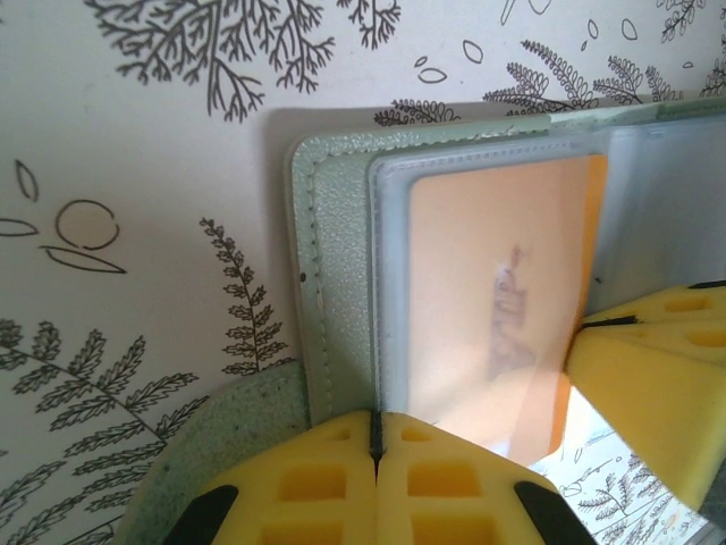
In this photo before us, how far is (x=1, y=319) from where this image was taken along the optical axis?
0.06m

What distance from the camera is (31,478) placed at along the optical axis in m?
0.07

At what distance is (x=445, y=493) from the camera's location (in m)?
0.07

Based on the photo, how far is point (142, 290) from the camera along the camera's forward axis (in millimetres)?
67

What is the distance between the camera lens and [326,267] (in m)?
0.08

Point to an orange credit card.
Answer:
[488, 295]

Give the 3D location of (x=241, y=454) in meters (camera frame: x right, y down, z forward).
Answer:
(-0.024, 0.035, 0.085)

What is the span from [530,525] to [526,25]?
8.8cm

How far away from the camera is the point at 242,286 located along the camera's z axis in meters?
0.07

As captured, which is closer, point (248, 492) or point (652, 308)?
point (248, 492)

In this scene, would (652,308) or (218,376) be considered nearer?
(218,376)

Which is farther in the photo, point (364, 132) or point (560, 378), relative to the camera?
point (560, 378)

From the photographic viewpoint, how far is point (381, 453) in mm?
72

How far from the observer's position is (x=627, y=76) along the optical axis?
10.7 cm

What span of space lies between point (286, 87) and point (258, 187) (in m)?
0.02

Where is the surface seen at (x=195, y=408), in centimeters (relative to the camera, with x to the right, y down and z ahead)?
(-3.0, 2.4, 7.8)

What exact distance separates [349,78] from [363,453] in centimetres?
6.2
